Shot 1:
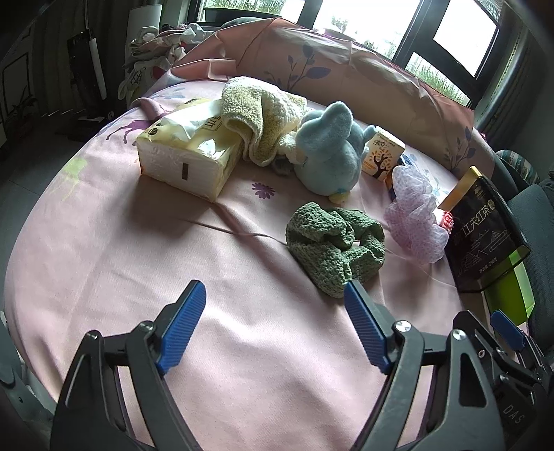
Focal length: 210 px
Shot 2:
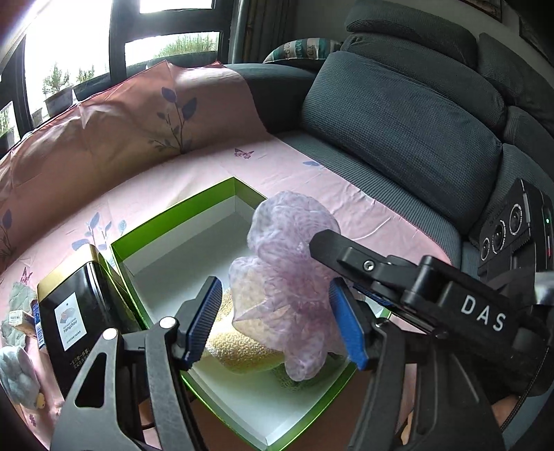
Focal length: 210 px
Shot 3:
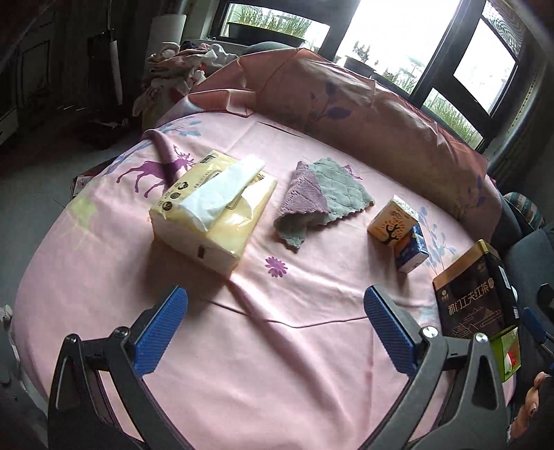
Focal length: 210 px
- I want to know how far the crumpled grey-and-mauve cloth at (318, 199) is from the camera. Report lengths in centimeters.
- 28.4 centimeters
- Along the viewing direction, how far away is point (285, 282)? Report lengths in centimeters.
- 21.6 centimeters
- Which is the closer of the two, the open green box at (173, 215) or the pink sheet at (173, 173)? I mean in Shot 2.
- the open green box
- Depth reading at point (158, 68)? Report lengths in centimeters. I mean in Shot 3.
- 36.7 centimeters
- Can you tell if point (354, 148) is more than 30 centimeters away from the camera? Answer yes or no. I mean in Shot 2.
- yes
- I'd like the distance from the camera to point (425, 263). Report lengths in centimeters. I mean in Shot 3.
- 31.4 centimeters
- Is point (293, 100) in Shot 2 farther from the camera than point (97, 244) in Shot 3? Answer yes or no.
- yes
